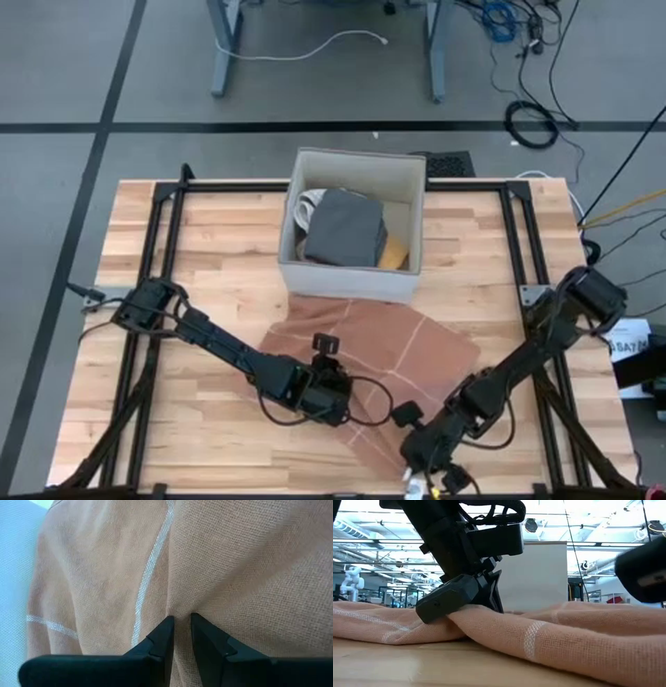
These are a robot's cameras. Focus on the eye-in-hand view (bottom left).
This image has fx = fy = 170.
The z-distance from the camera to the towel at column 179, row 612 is 10 centimeters.
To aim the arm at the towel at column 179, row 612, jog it 0 centimeters to the left and 1 centimeter up.
